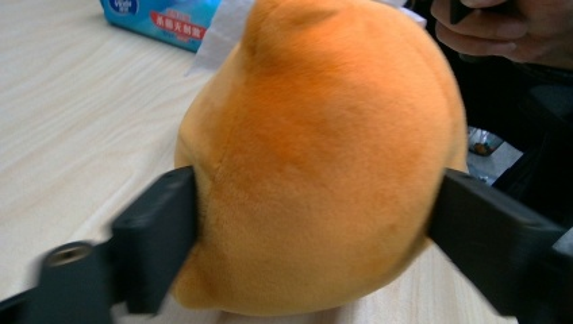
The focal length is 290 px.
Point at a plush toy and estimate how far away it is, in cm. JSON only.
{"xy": [320, 141], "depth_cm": 7.3}
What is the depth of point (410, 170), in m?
0.078
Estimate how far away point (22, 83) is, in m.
0.218
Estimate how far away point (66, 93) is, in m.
0.219
